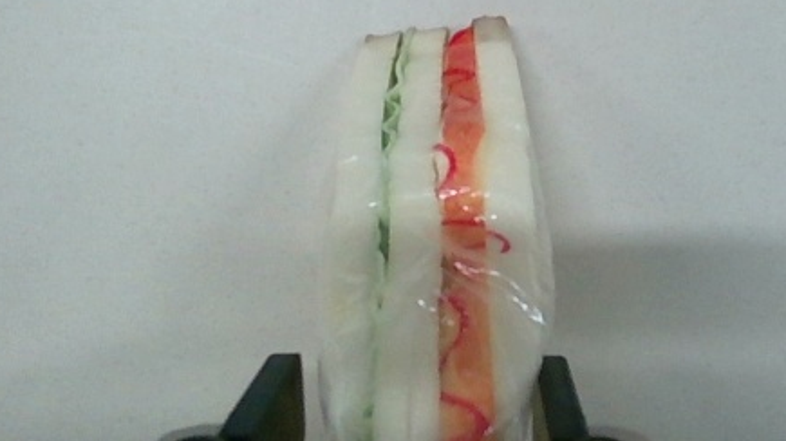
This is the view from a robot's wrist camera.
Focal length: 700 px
In the wrist camera, up or down from the end effector centerline, how far is the cream tray at (107, 80)?
Options: up: 67 millimeters | down: 67 millimeters
up: 67 millimeters
How far must the end effector travel sideways and vertically to aim directly at the sandwich at (430, 261)?
Options: right: 3 millimeters / up: 34 millimeters | right: 3 millimeters / down: 34 millimeters
right: 3 millimeters / up: 34 millimeters
What side-to-side motion aligns the claw with the cream tray at (107, 80)?
Options: left: 103 millimeters | right: 103 millimeters
left: 103 millimeters
Robot, how far forward along the gripper's axis is the cream tray at (107, 80) from your fingertips?
Options: 140 millimeters | 70 millimeters | 35 millimeters
70 millimeters
